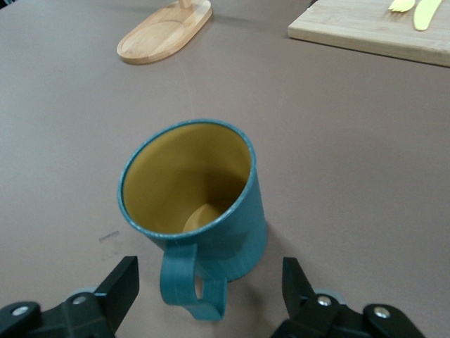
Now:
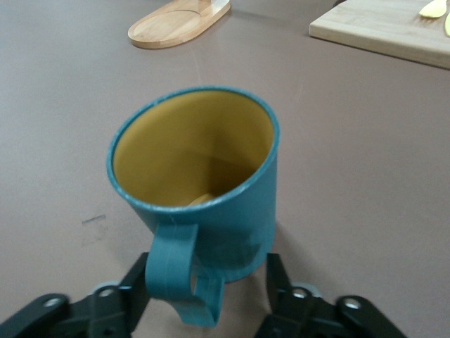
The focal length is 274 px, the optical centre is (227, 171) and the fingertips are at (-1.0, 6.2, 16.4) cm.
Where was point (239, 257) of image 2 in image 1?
[236, 260]
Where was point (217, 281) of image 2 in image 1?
[221, 281]
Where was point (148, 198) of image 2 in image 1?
[155, 218]
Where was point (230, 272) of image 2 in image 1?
[231, 273]
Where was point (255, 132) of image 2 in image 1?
[239, 154]
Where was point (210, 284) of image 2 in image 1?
[215, 284]
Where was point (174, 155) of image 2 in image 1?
[173, 177]
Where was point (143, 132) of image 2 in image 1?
[144, 166]
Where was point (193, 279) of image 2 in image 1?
[199, 283]
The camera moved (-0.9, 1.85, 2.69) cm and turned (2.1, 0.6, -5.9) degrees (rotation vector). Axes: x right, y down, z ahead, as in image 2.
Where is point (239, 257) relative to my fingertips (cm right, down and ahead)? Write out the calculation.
Match in image 1: (236, 260)
Lens distortion: small
With the camera's turn undone = (236, 260) rotated by (-2.1, -0.6, 5.9) degrees = (223, 272)
Disparity in x = 223 − 239 = -16 px
Pixels from centre = 223 − 227 = -4 px
Depth = (focal length × move right − pixels from centre × move ahead) / disparity = (274 × (-0.9) − (-4) × 2.69) / (-16) = (-246.6 − (-10.76)) / (-16) = -235.84 / (-16) = 14.7 cm
Right of the camera = (x − centre x) × depth / focal length = (239 − 227) × 14.7 / 274 = 0.6 cm
Down from the camera = (y − centre y) × depth / focal length = (257 − 171) × 14.7 / 274 = 4.6 cm
Offset = (right, down, depth) − fingertips = (0.6, 4.6, 14.7) − (-1.0, 6.2, 16.4) = (1.6, -1.6, -1.7) cm
Between the fingers? maybe
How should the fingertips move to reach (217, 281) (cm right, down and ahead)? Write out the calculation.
Match in image 1: (221, 281)
Lens distortion: small
With the camera's turn undone = (221, 281) rotated by (-2.1, -0.6, 5.9) degrees = (206, 292)
Disparity in x = 206 − 217 = -11 px
Pixels from centre = 206 − 227 = -21 px
Depth = (focal length × move right − pixels from centre × move ahead) / disparity = (274 × (-0.9) − (-21) × 2.69) / (-11) = (-246.6 − (-56.49)) / (-11) = -190.11 / (-11) = 17.3 cm
Right of the camera = (x − centre x) × depth / focal length = (217 − 227) × 17.3 / 274 = -0.6 cm
Down from the camera = (y − centre y) × depth / focal length = (281 − 171) × 17.3 / 274 = 6.9 cm
Offset = (right, down, depth) − fingertips = (-0.6, 6.9, 17.3) − (-1.0, 6.2, 16.4) = (0.4, 0.7, 0.9) cm
Between the fingers? maybe
